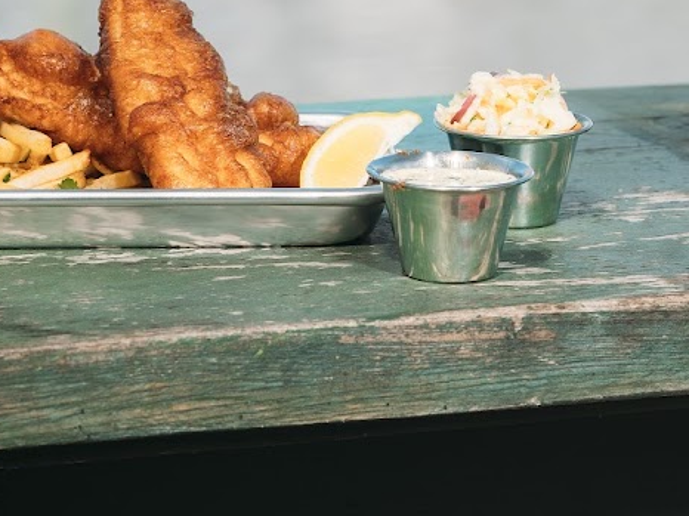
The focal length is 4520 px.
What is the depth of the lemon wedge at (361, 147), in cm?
188.3
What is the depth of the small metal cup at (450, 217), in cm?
179.6
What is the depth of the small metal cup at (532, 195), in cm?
187.6
